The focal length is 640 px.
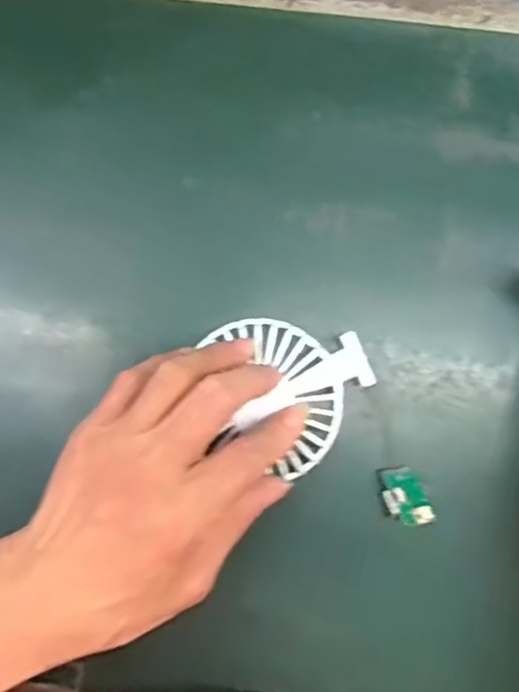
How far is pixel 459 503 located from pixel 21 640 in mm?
227

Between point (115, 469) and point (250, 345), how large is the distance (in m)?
0.092

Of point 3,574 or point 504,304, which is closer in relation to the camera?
point 3,574

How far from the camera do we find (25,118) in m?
0.360

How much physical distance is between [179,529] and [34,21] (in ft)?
0.981

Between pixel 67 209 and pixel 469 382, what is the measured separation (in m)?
0.253

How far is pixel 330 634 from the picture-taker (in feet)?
1.191

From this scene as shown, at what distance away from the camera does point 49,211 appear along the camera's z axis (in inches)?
14.56

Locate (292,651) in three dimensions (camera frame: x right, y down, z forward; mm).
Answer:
(17, 159, 364)

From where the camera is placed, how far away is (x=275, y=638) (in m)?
0.364

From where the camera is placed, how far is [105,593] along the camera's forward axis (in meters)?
0.271

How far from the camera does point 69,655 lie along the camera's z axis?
10.95 inches

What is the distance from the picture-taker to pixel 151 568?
0.887 ft

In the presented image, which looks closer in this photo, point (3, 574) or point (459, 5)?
point (3, 574)

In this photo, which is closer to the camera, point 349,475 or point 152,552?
point 152,552

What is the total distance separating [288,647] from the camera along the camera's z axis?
364 mm

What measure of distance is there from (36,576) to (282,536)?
0.452 feet

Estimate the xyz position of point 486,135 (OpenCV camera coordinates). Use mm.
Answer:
(135, -127, 371)

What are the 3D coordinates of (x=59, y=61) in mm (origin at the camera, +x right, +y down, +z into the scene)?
(-121, -173, 362)

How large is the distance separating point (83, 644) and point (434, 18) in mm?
382

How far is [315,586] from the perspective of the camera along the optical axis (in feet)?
1.198
